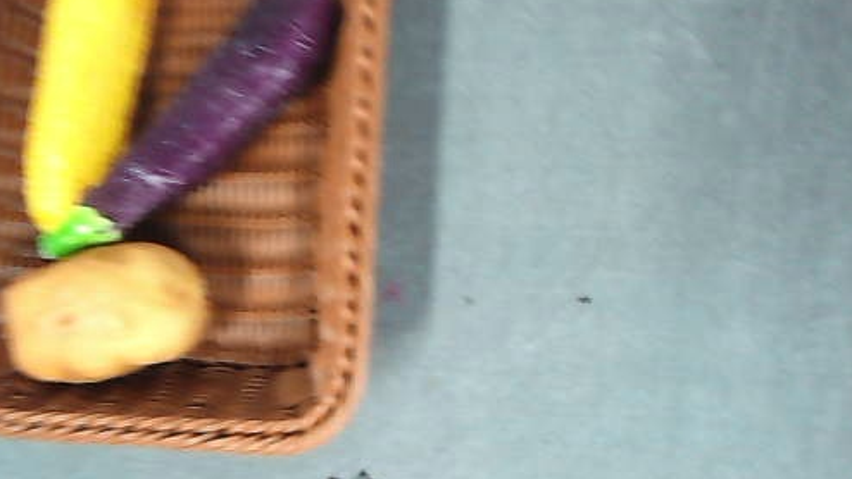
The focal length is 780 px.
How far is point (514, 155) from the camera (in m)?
0.372
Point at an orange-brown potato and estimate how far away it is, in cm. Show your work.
Position in the image: (106, 311)
Endpoints: (3, 336), (205, 290)
Span in pixels = √((205 − 3)² + (336 − 290)²) = 207 px
Actual span ≈ 9.1 cm
Depth = focal length × actual span / span in pixels = 780 × 9.1 / 207 = 34.3 cm
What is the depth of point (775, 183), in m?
0.353
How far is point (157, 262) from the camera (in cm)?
32.8
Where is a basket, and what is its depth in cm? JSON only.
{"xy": [342, 193], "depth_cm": 32.3}
